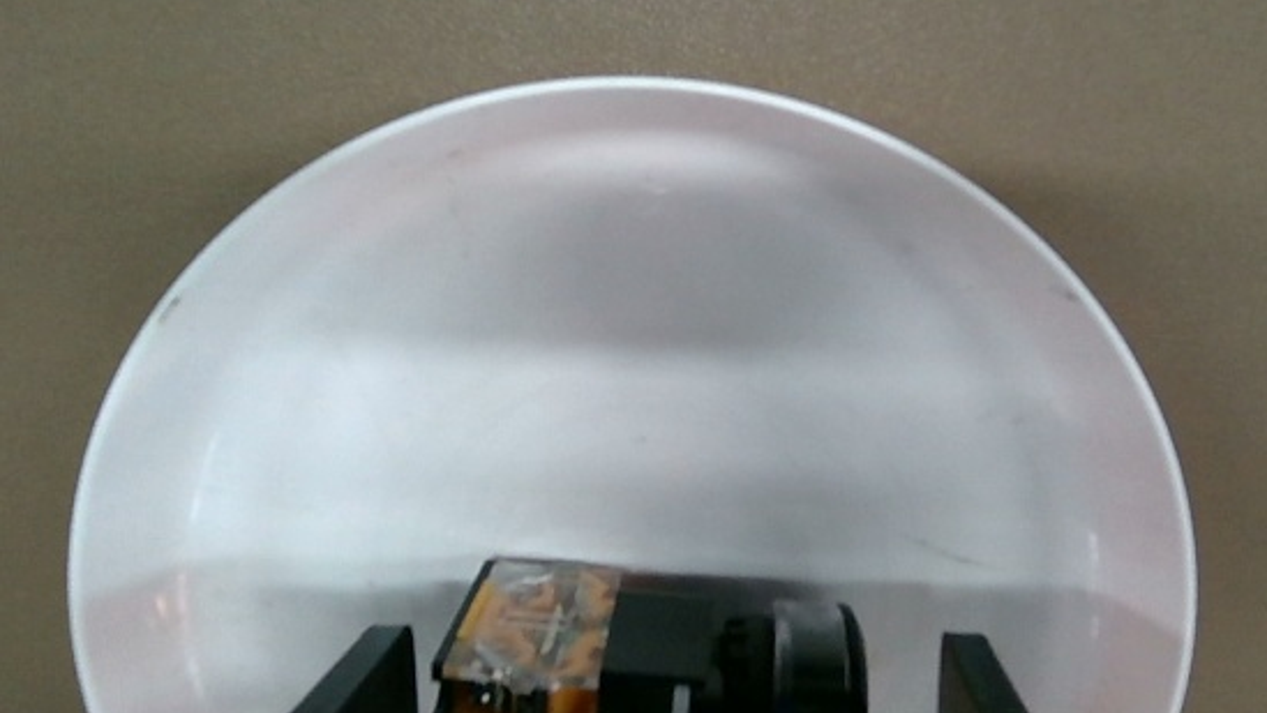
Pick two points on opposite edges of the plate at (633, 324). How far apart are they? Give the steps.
Physical size ≈ 17.2 cm
Edges: (81, 477), (1180, 477)
Apparent size = 1180 - 81 = 1099 px
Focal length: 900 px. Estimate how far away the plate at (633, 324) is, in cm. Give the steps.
Depth = focal length × physical size / apparent size = 900 × 17.2 / 1099 = 14.1 cm
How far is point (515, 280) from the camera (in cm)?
14.9
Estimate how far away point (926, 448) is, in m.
0.16
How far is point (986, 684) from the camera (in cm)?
12.8
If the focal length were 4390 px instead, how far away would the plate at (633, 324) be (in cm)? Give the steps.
Depth = focal length × physical size / apparent size = 4390 × 17.2 / 1099 = 68.7 cm
